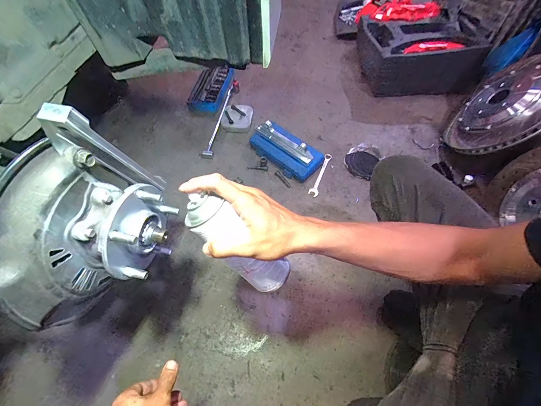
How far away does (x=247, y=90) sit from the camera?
111.0cm

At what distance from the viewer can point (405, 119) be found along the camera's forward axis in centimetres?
106.8

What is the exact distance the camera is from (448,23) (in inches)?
47.96

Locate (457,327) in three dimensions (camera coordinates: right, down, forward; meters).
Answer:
(0.275, 0.183, 0.386)

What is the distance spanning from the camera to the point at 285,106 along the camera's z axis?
3.496 feet

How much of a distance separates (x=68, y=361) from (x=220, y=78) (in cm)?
108.5

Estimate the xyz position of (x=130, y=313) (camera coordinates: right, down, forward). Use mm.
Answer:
(-381, 301, 715)

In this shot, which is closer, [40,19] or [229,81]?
[40,19]

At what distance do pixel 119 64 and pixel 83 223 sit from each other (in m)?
0.45

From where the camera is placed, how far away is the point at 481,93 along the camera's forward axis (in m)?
0.94

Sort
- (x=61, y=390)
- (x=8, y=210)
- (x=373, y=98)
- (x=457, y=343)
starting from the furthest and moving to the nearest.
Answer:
(x=373, y=98), (x=61, y=390), (x=457, y=343), (x=8, y=210)

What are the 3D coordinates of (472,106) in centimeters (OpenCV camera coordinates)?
(71.4, -33.9, 92.8)

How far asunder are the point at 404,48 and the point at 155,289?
4.026 ft

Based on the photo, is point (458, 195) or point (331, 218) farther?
point (331, 218)

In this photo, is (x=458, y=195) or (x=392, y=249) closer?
(x=392, y=249)

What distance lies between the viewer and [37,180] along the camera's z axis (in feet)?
0.93

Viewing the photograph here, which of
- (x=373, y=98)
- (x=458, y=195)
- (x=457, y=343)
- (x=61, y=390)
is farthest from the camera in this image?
(x=373, y=98)

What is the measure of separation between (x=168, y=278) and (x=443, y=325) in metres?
0.69

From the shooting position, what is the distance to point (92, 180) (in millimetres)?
345

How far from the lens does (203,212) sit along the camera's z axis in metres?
0.31

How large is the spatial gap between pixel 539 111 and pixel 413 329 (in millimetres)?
715

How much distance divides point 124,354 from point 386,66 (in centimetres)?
131.0

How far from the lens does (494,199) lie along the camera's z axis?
0.77 metres
